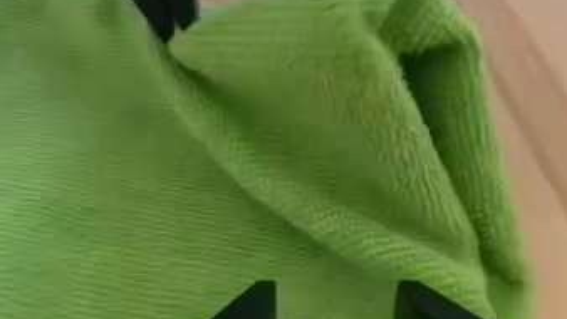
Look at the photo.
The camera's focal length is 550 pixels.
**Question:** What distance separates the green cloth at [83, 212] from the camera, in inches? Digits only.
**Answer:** 6.2

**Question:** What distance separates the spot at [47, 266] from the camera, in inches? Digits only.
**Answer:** 5.7

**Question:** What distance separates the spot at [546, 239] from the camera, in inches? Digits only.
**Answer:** 6.0

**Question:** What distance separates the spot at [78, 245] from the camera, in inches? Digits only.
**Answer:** 5.9

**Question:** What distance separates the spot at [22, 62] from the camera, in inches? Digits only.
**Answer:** 8.0

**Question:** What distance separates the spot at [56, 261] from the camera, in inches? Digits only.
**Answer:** 5.7

